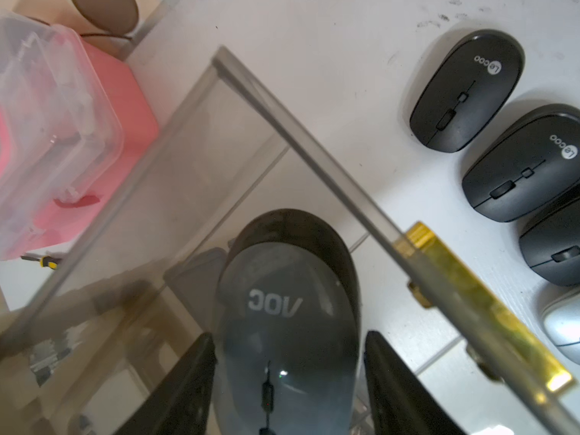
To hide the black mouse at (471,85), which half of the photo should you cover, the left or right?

Right.

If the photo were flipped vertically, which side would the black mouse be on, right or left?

Right.

